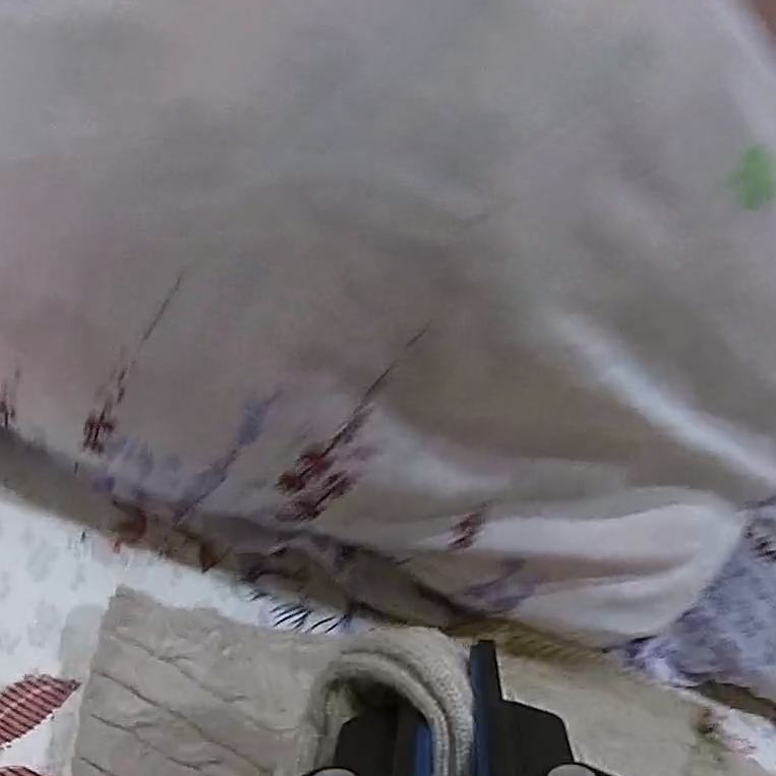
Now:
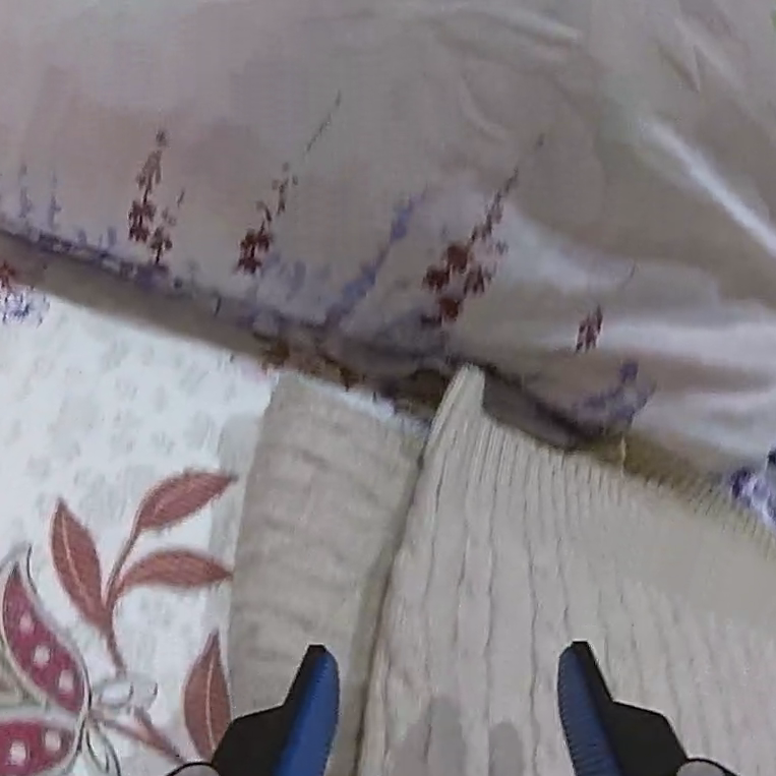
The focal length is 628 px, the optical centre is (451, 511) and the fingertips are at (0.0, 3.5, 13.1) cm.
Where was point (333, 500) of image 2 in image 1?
[168, 731]
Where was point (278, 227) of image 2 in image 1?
[120, 413]
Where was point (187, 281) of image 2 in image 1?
[40, 445]
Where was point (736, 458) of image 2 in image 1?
[631, 635]
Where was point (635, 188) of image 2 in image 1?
[532, 388]
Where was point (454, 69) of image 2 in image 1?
[317, 249]
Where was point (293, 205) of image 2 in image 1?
[134, 394]
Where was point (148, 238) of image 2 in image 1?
out of view
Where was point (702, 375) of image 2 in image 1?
[597, 567]
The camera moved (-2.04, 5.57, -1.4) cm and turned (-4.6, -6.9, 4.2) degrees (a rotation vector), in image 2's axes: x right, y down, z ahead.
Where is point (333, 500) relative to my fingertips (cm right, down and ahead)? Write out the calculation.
Same point in image 1: (168, 731)
Lens distortion: too large to triangulate
Estimated depth ≈ 17.2 cm
Right of the camera = (x - centre x) × depth / focal length = (333 - 451) × 17.2 / 628 = -3.2 cm
Down from the camera = (y - centre y) × depth / focal length = (500 - 511) × 17.2 / 628 = -0.3 cm
Offset = (right, down, depth) - fingertips = (-3.2, -0.3, 17.2) - (0.0, 3.5, 13.1) = (-3.2, -3.8, 4.1) cm
Is that point where the fingertips would close? no
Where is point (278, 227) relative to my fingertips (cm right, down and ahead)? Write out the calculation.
Same point in image 1: (120, 413)
Lens distortion: too large to triangulate
Estimated depth ≈ 17.8 cm
Right of the camera ≈ -5.5 cm
Down from the camera ≈ -8.9 cm
Offset = (right, down, depth) - fingertips = (-5.5, -8.9, 17.8) - (0.0, 3.5, 13.1) = (-5.5, -12.4, 4.7) cm
Is that point where the fingertips would close? no
